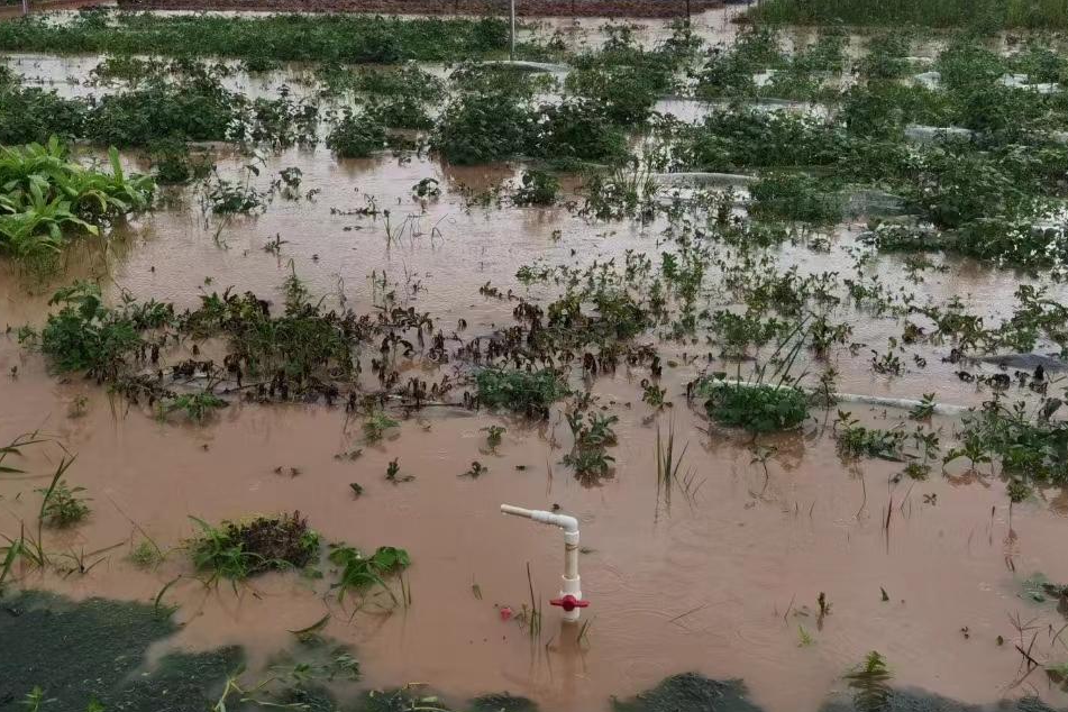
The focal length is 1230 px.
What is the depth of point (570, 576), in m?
4.119
